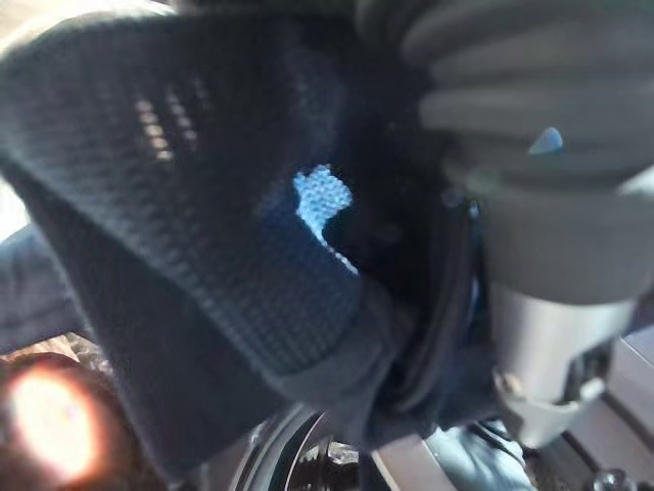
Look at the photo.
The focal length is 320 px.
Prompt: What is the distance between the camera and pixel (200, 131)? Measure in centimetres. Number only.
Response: 4.9

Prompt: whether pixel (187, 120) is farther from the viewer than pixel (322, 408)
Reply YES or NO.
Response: NO.

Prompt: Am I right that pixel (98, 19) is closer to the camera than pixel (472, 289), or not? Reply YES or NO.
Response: YES.

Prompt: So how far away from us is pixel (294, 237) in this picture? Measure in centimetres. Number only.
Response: 6.0

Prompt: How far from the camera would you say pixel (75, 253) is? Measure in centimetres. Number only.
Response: 5.3

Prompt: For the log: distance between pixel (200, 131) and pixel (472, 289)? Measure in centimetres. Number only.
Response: 6.5

